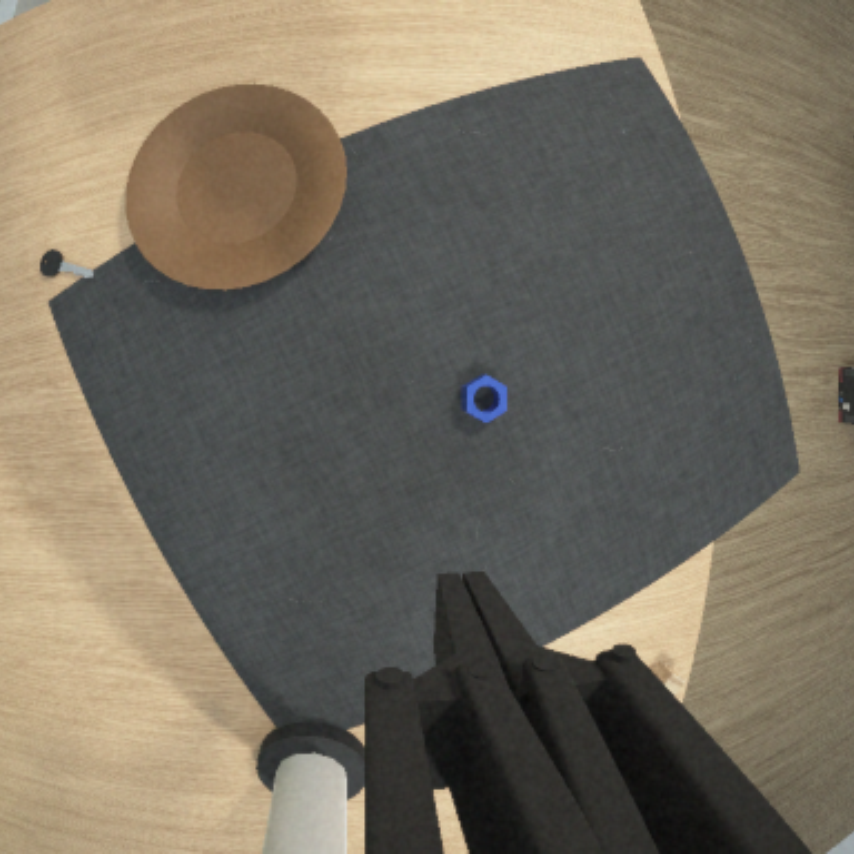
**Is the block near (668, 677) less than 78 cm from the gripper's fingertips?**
yes

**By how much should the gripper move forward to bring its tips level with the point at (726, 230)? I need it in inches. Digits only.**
7.8

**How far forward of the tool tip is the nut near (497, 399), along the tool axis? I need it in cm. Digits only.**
18.5

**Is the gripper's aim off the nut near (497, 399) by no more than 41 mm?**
no

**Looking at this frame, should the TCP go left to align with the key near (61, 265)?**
yes

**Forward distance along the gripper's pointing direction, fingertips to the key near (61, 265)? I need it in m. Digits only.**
0.187

